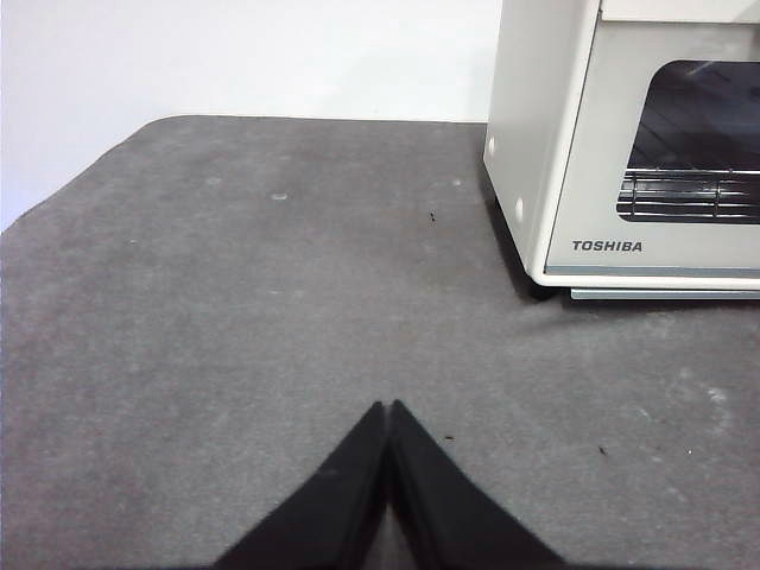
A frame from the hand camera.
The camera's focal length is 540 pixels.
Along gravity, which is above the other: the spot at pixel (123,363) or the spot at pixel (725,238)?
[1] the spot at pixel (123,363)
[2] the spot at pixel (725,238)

[2] the spot at pixel (725,238)

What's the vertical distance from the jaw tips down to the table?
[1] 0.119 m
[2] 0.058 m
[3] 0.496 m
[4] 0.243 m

[1] 0.119 m

